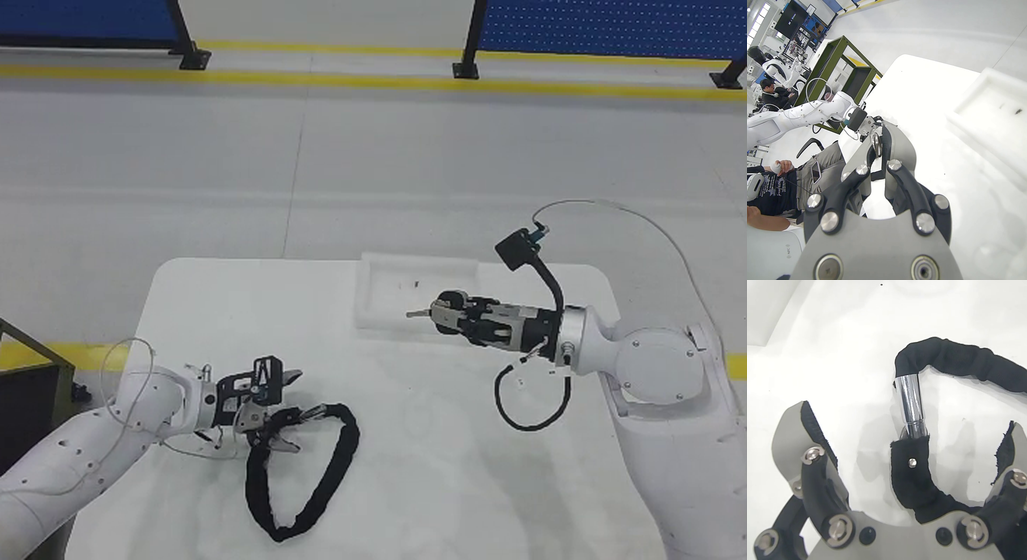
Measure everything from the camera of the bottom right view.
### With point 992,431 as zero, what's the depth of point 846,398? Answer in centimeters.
around 3.0 cm

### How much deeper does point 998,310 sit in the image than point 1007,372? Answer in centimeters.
around 3.9 cm

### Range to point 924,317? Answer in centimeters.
around 20.0 cm

